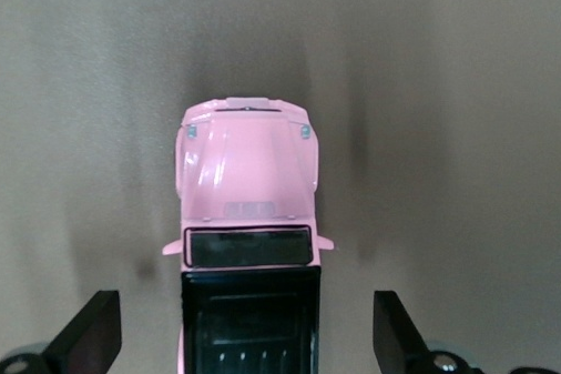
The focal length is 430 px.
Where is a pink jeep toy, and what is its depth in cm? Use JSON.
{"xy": [251, 242], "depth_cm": 13.5}
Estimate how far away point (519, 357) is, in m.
0.199
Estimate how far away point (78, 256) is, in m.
0.170
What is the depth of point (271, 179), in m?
0.143
